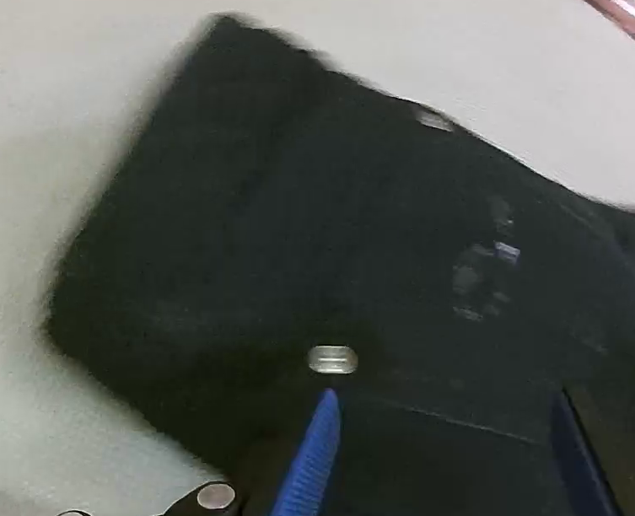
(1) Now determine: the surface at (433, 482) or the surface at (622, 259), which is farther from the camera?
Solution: The surface at (622, 259).
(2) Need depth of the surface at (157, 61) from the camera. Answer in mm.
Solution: About 256mm.
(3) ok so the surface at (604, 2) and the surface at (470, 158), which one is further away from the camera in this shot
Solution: The surface at (604, 2).
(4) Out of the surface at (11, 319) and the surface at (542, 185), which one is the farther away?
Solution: The surface at (542, 185).
